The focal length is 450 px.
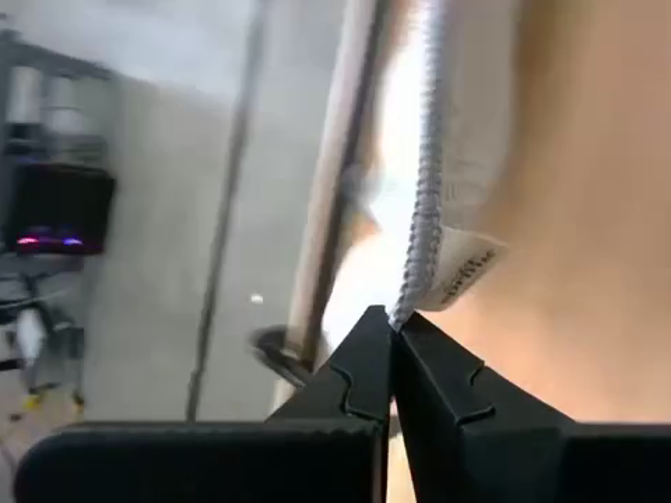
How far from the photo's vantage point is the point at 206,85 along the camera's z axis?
2369 millimetres

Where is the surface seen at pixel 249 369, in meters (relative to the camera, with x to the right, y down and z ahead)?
(-0.389, 0.539, 2.078)

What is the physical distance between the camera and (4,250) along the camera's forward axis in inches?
107.73

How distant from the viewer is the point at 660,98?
273mm

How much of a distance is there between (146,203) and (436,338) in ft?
9.50

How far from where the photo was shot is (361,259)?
0.42 metres

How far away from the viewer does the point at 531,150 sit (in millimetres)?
326

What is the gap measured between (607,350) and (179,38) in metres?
2.79

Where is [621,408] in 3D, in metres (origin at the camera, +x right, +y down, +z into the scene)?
(0.186, 0.102, 0.282)

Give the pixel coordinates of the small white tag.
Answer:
(464, 267)

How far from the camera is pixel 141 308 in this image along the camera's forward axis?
107.35 inches

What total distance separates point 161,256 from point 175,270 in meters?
0.16

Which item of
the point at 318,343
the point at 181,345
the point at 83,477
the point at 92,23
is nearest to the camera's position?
the point at 83,477

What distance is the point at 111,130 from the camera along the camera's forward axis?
3050 millimetres

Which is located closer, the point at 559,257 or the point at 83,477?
the point at 83,477

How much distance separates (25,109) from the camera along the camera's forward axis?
299.7 centimetres

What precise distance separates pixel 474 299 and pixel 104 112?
132.87 inches

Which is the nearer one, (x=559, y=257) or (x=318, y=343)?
(x=559, y=257)
